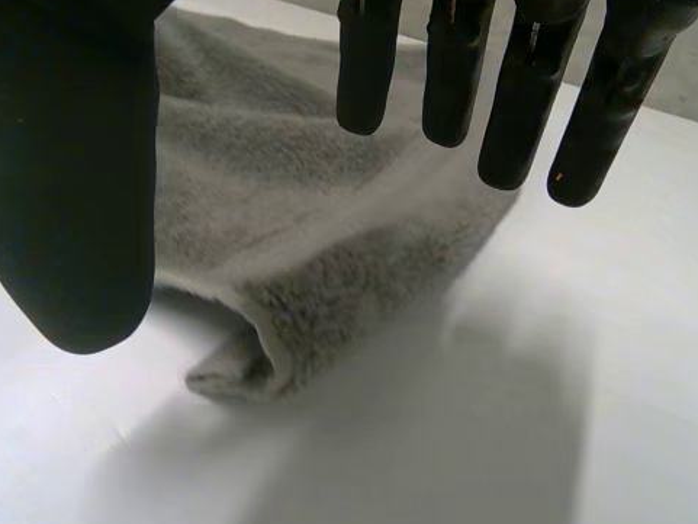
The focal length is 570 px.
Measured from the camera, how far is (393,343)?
1.059ft

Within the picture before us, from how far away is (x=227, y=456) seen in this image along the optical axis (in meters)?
0.258

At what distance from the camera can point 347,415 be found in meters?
0.282

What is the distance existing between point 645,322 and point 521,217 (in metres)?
0.115

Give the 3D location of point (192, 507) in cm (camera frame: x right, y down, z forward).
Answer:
(-6.7, 10.5, 24.0)

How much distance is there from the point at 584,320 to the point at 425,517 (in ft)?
0.566

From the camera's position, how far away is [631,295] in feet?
1.247

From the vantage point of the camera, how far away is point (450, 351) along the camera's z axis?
0.320 metres

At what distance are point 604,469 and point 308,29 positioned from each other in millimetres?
586

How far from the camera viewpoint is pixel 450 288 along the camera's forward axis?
361mm

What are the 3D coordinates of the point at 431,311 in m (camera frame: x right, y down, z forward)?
(0.050, 0.030, 0.343)

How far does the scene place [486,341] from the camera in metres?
0.329

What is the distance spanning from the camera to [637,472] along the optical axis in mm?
282

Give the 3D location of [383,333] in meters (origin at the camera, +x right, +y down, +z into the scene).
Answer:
(0.020, 0.041, 0.327)

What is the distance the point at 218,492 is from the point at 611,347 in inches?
9.50

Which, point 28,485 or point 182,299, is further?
point 182,299

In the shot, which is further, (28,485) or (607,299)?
(607,299)

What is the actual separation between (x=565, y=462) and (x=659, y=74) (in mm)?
503

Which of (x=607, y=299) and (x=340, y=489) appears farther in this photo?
(x=607, y=299)

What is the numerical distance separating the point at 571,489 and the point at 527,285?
0.456 feet

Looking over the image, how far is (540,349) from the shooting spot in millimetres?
330
